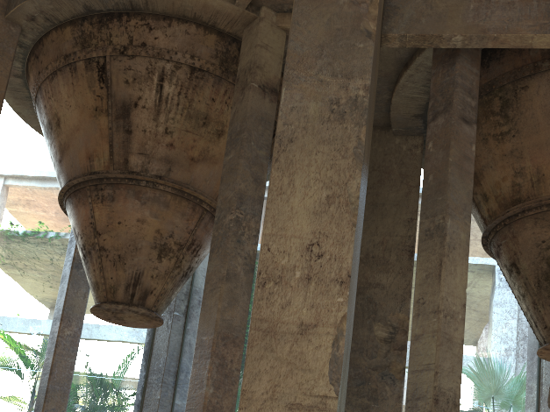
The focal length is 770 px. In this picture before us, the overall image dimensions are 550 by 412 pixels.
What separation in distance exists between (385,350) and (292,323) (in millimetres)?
3704

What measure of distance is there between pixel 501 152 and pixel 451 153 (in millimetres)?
1149

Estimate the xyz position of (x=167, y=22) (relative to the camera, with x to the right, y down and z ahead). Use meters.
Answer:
(-1.09, -1.80, 8.08)

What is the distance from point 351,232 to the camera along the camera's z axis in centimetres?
525

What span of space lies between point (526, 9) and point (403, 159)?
9.15ft

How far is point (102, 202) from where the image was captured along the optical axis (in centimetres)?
816

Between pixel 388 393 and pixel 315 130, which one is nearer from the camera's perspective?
pixel 315 130

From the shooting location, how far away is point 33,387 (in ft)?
123

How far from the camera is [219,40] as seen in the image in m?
8.22

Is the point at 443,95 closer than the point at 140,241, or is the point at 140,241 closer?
the point at 443,95

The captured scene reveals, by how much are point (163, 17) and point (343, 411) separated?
449 centimetres

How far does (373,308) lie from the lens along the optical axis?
8.66m

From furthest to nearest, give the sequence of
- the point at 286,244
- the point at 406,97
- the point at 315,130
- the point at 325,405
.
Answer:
the point at 406,97 > the point at 315,130 > the point at 286,244 > the point at 325,405

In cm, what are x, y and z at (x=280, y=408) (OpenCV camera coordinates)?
(4, 127, 476)

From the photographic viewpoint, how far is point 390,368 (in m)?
8.35

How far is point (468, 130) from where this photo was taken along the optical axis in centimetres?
727

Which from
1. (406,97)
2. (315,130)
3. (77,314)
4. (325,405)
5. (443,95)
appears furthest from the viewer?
(77,314)

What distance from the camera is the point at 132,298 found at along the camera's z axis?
811 cm

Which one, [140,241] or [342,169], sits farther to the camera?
[140,241]

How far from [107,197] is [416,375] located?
12.3 feet

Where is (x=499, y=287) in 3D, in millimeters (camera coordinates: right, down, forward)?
(13484, 4927, 47308)

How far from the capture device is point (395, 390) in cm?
821

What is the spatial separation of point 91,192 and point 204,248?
1.39 metres
